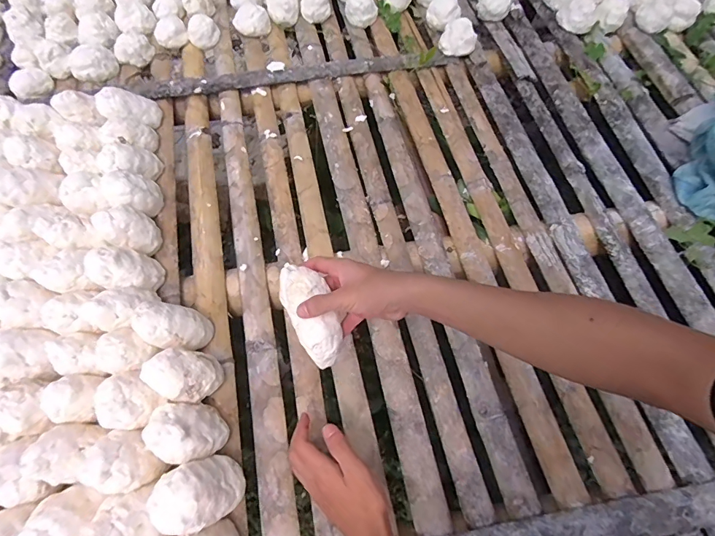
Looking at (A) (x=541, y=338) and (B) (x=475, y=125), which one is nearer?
(A) (x=541, y=338)

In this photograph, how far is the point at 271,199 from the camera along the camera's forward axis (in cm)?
74.0

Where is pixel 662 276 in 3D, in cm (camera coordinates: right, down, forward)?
(47.8, 1.2, 67.5)

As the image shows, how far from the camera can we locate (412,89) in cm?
84.7

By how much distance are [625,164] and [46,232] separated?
3.219ft

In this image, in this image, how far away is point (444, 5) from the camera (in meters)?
0.877

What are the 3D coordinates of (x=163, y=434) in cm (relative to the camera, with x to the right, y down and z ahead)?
(-23.8, 20.2, 49.7)

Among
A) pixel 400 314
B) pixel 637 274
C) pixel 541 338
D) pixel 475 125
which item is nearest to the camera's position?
pixel 541 338

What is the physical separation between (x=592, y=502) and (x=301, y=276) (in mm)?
464

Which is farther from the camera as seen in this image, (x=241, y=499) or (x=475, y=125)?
(x=475, y=125)

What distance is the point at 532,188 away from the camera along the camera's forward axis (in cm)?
74.9

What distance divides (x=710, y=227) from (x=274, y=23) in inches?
36.40

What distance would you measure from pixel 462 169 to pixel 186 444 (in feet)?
2.051

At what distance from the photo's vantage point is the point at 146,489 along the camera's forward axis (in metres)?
0.504

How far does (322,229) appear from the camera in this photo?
0.712 m

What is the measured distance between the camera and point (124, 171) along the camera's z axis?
0.674 metres

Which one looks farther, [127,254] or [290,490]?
[127,254]

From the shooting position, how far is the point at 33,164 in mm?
675

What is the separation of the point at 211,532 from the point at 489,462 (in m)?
0.364

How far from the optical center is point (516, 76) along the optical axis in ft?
2.800

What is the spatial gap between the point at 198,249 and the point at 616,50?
0.939 metres

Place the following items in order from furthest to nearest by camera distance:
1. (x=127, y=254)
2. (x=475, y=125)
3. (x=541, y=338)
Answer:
(x=475, y=125) > (x=127, y=254) > (x=541, y=338)

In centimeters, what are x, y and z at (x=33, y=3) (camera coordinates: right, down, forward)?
(-72.6, -59.2, 86.6)
